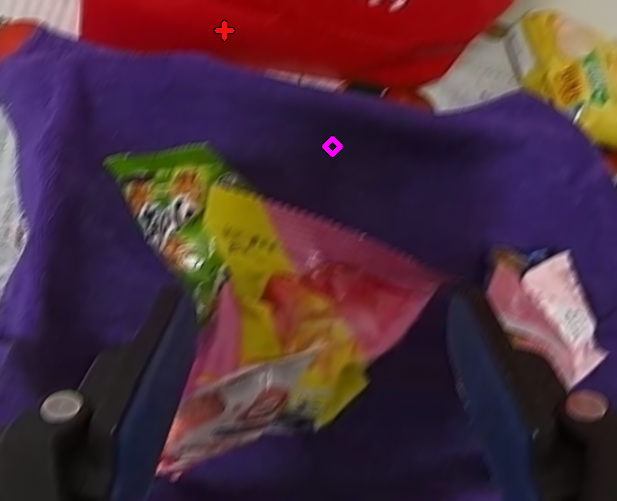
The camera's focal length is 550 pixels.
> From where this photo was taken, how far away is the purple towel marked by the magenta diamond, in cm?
28.5cm
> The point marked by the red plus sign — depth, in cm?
26.6cm
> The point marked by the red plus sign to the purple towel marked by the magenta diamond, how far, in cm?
8.4cm
